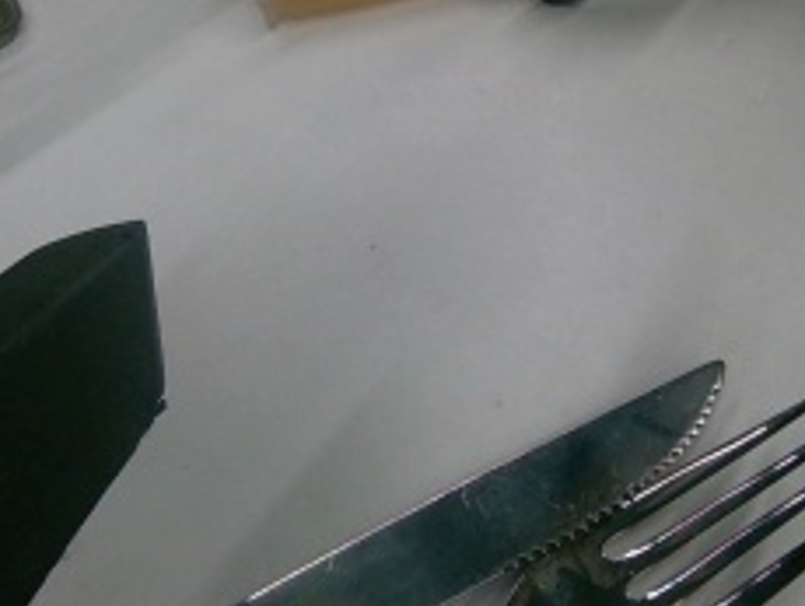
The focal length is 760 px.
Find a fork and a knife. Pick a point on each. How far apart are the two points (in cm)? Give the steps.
Fork: at (575, 583), depth ~ 11.6 cm
Knife: at (530, 502), depth ~ 12.4 cm
Difference in the image plane ~ 1.1 cm
Depth difference = 12.4 - 11.6 = 0.8 cm
Straight-line distance = sqrt(difference in the image plane**2 + depth difference**2) = sqrt(1.1**2 + 0.8**2) = 1.4 cm
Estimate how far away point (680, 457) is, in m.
0.134
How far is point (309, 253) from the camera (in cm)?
15.0
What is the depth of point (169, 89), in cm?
17.2
